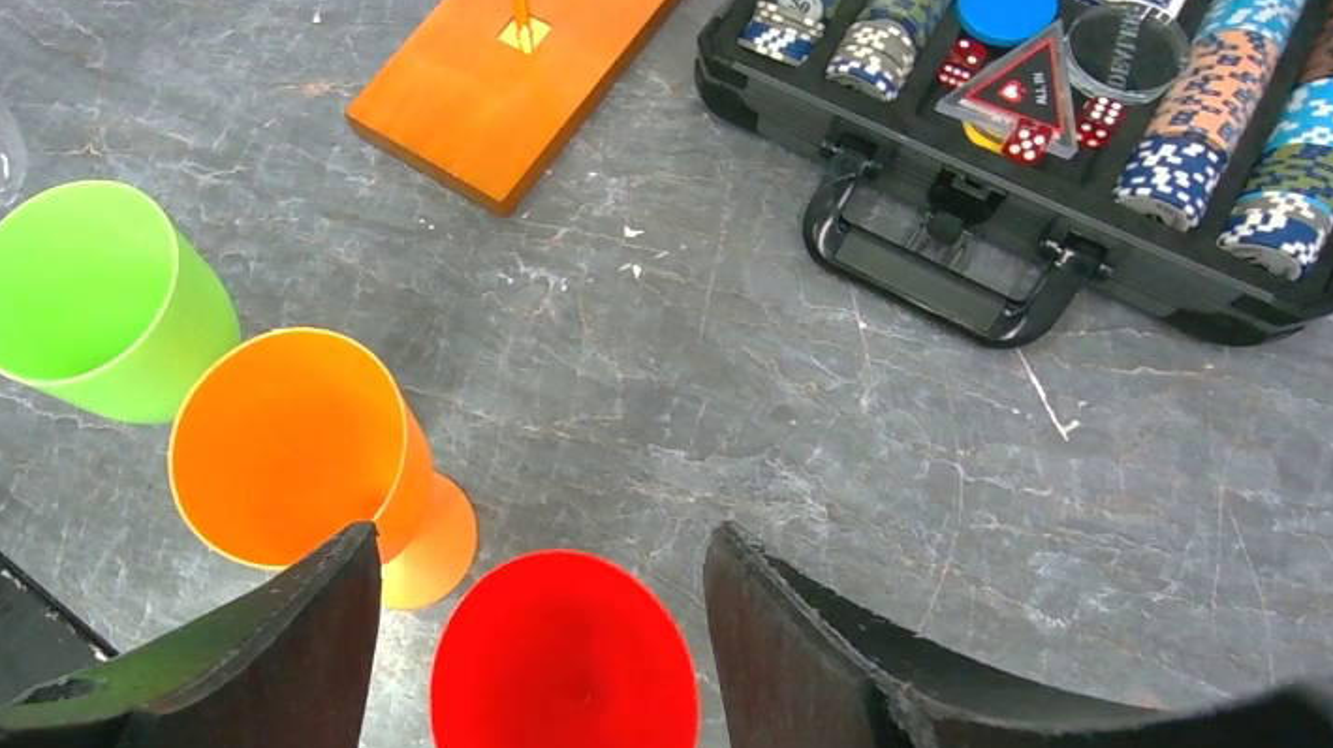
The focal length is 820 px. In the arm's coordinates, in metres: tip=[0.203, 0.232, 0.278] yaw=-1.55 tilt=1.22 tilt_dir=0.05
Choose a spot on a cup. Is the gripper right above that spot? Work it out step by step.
Cup: pixel (98, 307)
Spot straight below the gripper: (579, 617)
Error right in the image ≈ -0.202 m
Error up in the image ≈ 0.133 m
Image right, in the arm's axes = (cos(yaw), sin(yaw)) = (cos(-1.55), sin(-1.55)) = (0.021, -1.000)
Image up, in the arm's axes = (-sin(yaw), cos(yaw)) = (1.000, 0.021)
Move = error right × image right + error up × image up = -0.202 × (0.021, -1.000) + 0.133 × (1.000, 0.021) = (0.129, 0.205) m
Target = tip + move = (0.203, 0.232) + (0.129, 0.205) = (0.332, 0.437) m
Distance to move = √(0.129² + 0.205²) = 0.242 m
Lined up (within 0.02 m)? 0.242 ≥ 0.02, so no
